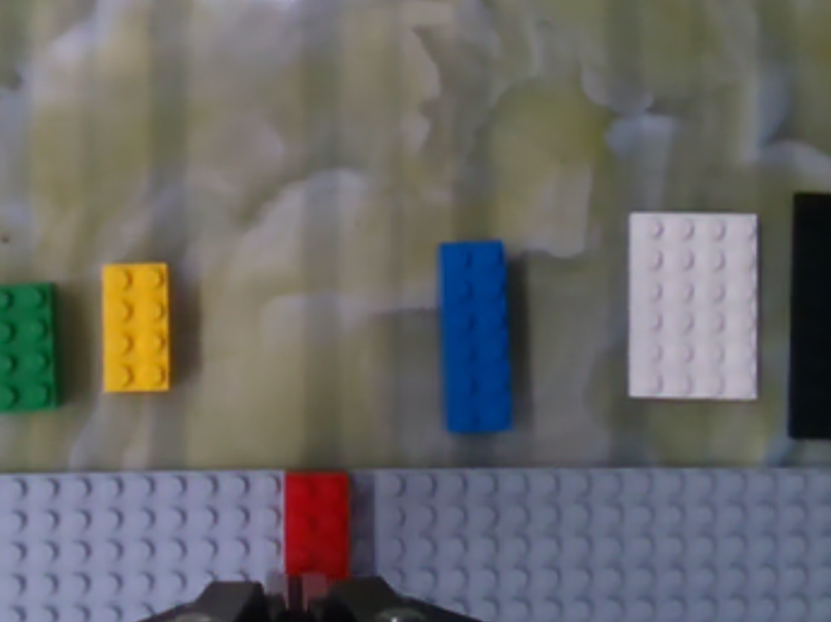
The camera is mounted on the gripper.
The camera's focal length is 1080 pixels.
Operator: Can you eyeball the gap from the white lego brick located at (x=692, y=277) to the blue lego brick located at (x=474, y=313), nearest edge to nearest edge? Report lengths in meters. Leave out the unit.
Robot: 0.031
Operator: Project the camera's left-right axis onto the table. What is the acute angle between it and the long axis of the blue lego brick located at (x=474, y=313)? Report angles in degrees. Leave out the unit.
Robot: 87
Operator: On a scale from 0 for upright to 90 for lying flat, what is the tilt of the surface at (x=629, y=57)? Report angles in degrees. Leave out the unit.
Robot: 90
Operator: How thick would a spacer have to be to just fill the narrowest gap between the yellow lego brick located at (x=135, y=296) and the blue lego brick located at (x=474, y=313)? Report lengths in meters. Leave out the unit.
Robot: 0.069
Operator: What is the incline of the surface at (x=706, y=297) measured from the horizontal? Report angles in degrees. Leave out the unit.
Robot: 2
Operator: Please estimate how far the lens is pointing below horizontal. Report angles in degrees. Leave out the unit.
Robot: 83
